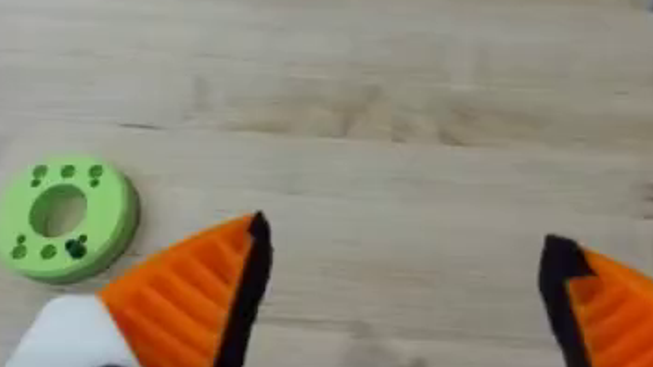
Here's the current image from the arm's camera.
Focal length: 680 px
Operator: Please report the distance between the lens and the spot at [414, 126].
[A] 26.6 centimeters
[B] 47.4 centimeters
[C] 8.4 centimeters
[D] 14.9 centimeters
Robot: [B] 47.4 centimeters
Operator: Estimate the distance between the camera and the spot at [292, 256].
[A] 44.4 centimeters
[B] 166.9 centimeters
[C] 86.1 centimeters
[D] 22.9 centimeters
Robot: [A] 44.4 centimeters
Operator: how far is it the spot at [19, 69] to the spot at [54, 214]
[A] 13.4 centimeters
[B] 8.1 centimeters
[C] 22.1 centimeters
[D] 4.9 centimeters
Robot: [A] 13.4 centimeters
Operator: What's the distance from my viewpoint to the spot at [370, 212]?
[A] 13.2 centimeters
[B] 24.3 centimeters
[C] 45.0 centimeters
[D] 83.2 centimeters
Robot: [C] 45.0 centimeters
